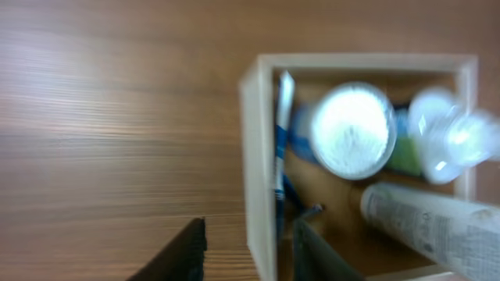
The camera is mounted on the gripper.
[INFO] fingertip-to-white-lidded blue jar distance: 15.5 cm
